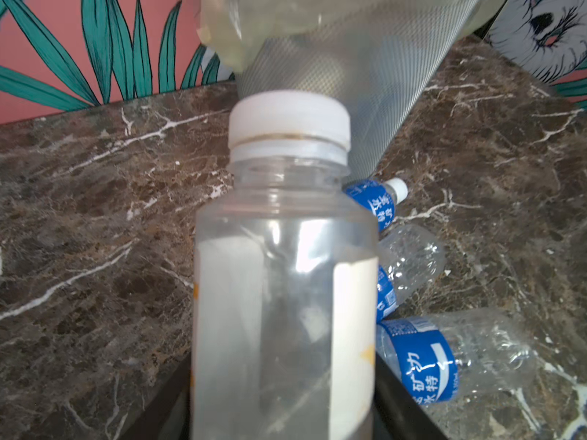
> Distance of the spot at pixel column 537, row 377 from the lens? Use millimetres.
271
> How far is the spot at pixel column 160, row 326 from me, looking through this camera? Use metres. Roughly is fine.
0.26
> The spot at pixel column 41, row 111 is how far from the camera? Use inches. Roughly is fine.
16
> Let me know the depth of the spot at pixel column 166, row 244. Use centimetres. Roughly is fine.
31
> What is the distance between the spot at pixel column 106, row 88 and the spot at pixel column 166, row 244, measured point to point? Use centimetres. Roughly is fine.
34
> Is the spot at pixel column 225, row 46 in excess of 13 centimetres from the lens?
Yep
